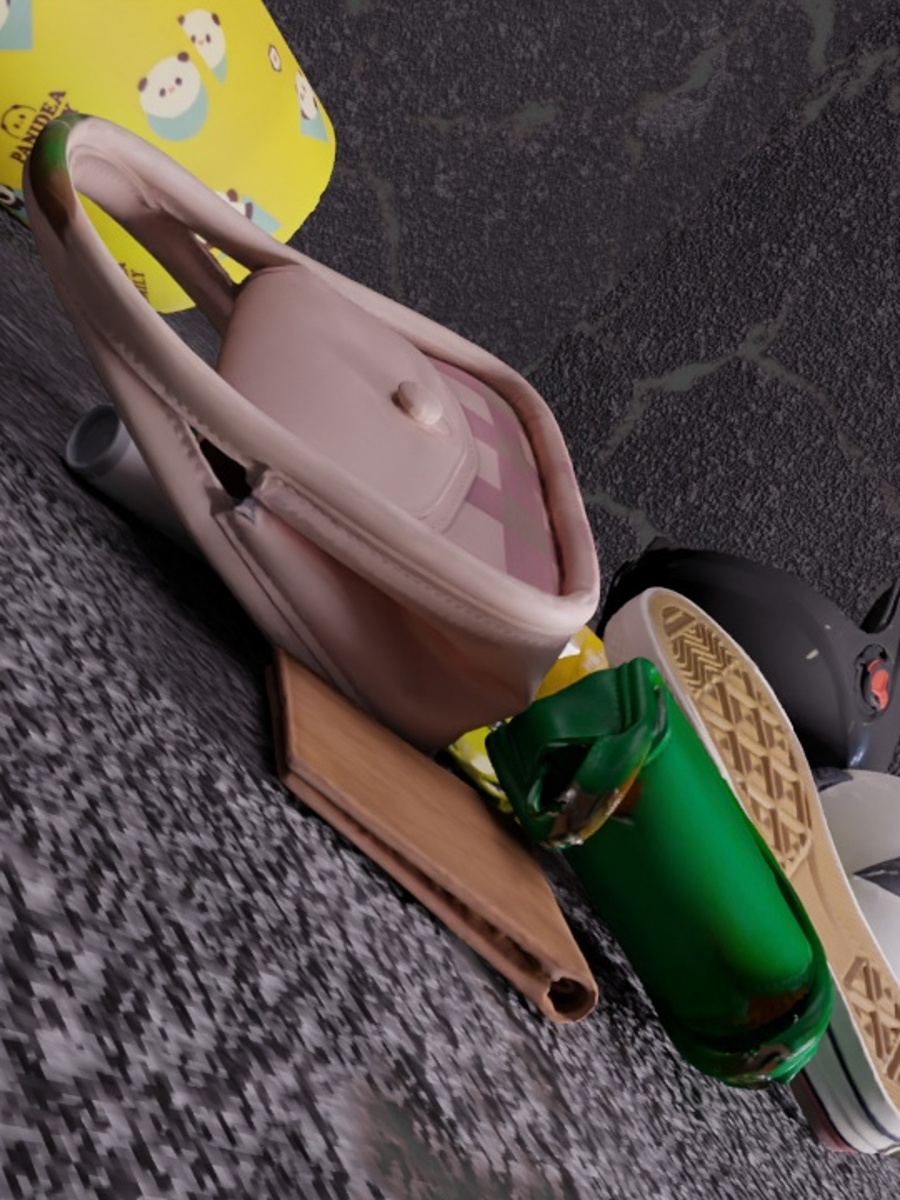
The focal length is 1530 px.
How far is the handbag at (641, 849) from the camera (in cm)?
51.1
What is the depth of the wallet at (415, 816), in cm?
45.2
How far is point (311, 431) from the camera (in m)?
0.489
